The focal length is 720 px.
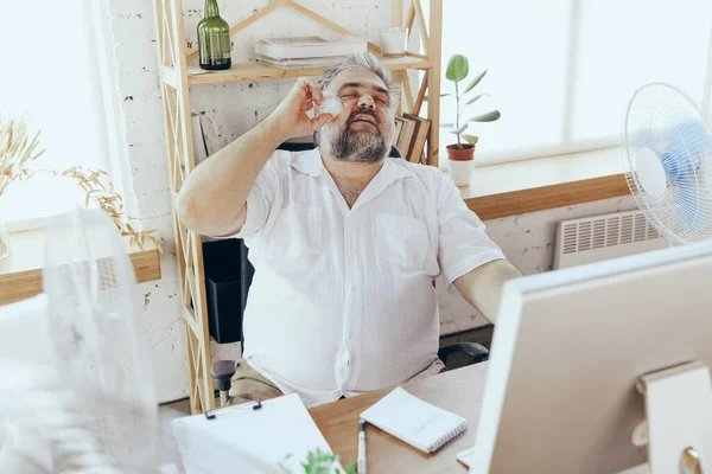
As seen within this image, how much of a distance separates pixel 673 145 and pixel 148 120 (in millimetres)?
1519

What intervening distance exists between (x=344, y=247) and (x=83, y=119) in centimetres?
106

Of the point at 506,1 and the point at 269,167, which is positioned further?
the point at 506,1

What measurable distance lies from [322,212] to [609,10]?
1.91m

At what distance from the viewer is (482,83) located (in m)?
2.95

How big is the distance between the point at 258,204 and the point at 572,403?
3.76ft

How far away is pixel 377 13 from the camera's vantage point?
2.53 m

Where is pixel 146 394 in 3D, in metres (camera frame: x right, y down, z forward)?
(-0.22, 0.16, 0.75)

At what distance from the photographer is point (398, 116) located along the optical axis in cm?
248

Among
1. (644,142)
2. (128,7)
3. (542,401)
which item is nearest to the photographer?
(542,401)

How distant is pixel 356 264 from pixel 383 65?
0.66 meters

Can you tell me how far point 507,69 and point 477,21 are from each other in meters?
0.25

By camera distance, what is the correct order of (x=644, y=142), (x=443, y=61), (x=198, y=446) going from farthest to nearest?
(x=443, y=61) > (x=644, y=142) > (x=198, y=446)

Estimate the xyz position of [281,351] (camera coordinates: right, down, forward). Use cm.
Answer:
(-19, 29, 183)

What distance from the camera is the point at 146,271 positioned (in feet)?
7.44

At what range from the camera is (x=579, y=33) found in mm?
3072

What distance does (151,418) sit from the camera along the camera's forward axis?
75cm

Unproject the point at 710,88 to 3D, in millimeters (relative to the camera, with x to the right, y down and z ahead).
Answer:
(1684, -708, 3438)

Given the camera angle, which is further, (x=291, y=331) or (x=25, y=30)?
(x=25, y=30)

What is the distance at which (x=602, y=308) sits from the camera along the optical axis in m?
0.78

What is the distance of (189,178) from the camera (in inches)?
71.4

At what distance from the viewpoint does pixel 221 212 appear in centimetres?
177

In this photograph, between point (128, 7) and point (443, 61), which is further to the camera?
point (443, 61)
